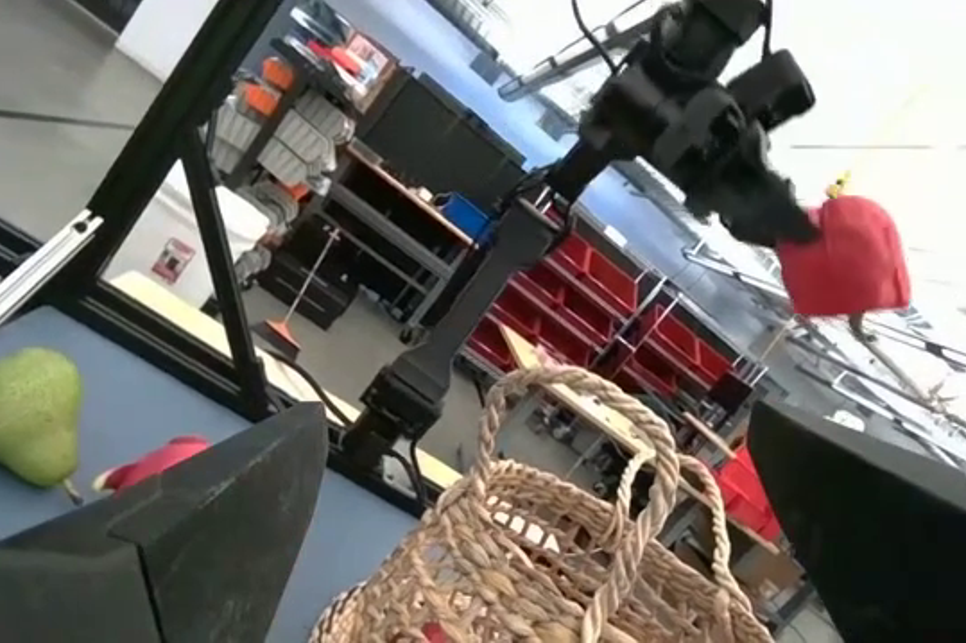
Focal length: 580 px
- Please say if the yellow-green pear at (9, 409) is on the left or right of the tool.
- Looks like left.
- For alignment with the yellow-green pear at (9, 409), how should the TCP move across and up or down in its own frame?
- Go 315 millimetres left and 126 millimetres down.
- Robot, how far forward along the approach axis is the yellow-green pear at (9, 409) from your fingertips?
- That'd be 230 millimetres.
